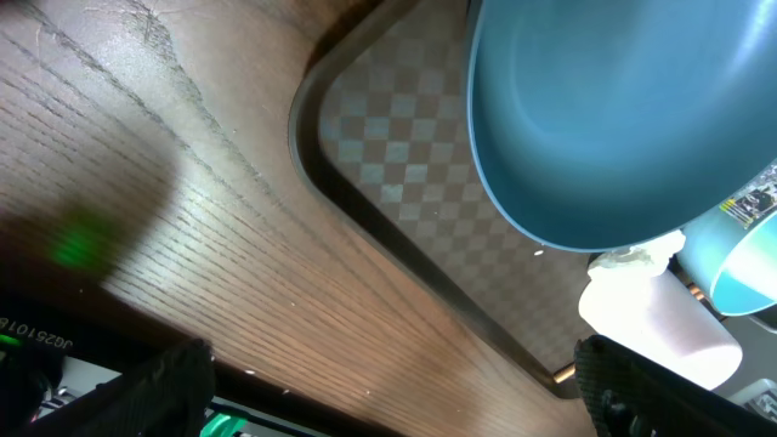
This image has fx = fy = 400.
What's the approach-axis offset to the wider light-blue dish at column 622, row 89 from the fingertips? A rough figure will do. 16 cm.
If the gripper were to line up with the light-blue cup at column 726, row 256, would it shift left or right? Right.
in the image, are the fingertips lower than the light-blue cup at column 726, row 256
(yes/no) Yes.
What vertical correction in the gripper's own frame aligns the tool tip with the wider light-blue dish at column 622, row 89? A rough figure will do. 4 cm up.
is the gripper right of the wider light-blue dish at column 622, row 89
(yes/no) No.
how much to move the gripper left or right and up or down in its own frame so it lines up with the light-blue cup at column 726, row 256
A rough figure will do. 22 cm right; 6 cm down.
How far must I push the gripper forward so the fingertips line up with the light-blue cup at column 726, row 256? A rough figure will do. 15 cm.
